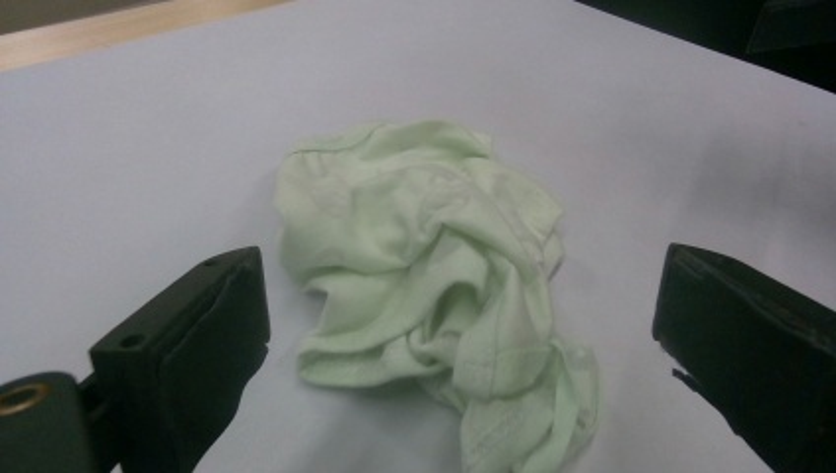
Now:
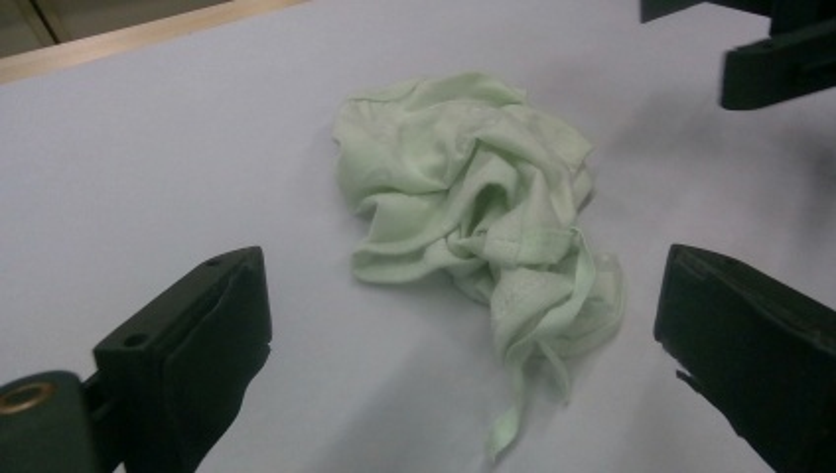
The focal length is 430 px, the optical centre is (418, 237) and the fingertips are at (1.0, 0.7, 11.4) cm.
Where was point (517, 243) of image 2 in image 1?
[491, 368]
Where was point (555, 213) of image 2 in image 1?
[531, 321]
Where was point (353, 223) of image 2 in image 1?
[300, 302]
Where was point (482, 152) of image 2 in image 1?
[448, 236]
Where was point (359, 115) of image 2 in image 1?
[307, 171]
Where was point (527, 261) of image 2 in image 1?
[503, 392]
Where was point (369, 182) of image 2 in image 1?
[318, 262]
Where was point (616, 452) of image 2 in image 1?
out of view
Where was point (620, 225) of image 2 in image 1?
[591, 298]
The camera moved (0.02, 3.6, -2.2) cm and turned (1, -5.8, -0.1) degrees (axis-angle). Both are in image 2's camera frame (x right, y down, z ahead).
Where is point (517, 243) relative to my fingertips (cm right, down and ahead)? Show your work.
Same point in image 1: (491, 368)
Lens distortion: small
With the camera's turn undone = (491, 368) rotated by (-1, 5.8, 0.1) degrees = (537, 380)
Parallax in y = 380 - 243 = 137 px
Pixels from centre = 380 - 237 = 143 px
Depth = (focal length · move down - pixels from centre · move ahead) / parallax = (430 · 3.6 - 143 · (-2.2)) / 137 = (1548 - (-314.6)) / 137 = 1862.6 / 137 = 13.6 cm
Right of the camera = (x - centre x) · depth / focal length = (517 - 418) · 13.6 / 430 = 3.1 cm
Down from the camera = (y - centre y) · depth / focal length = (243 - 237) · 13.6 / 430 = 0.2 cm
From the fingertips = (right, down, depth) - fingertips = (3.1, 0.2, 13.6) - (1.0, 0.7, 11.4) = (2.1, -0.5, 2.2) cm
Would the fingertips close on that exact spot? no
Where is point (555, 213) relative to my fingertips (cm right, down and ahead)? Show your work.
Same point in image 1: (531, 321)
Lens distortion: small
With the camera's turn undone = (531, 321) rotated by (-1, 5.8, 0.1) degrees = (579, 332)
Parallax in y = 332 - 213 = 119 px
Pixels from centre = 332 - 237 = 95 px
Depth = (focal length · move down - pixels from centre · move ahead) / parallax = (430 · 3.6 - 95 · (-2.2)) / 119 = (1548 - (-209)) / 119 = 1757 / 119 = 14.8 cm
Right of the camera = (x - centre x) · depth / focal length = (555 - 418) · 14.8 / 430 = 4.7 cm
Down from the camera = (y - centre y) · depth / focal length = (213 - 237) · 14.8 / 430 = -0.8 cm
From the fingertips = (right, down, depth) - fingertips = (4.7, -0.8, 14.8) - (1.0, 0.7, 11.4) = (3.7, -1.5, 3.4) cm
Would the fingertips close on that exact spot? no
